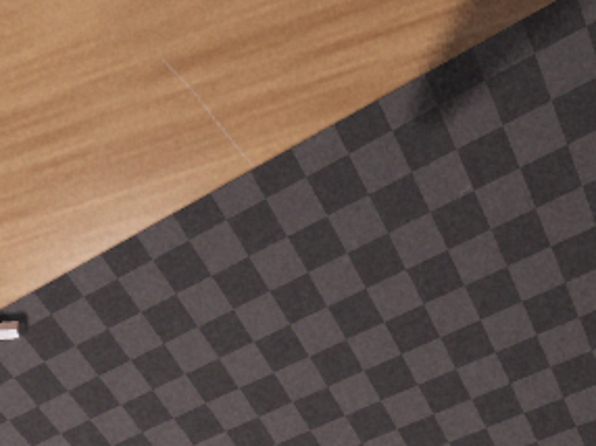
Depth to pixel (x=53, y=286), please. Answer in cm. 21.8
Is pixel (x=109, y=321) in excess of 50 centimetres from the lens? no
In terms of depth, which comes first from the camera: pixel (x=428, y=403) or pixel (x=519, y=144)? pixel (x=519, y=144)
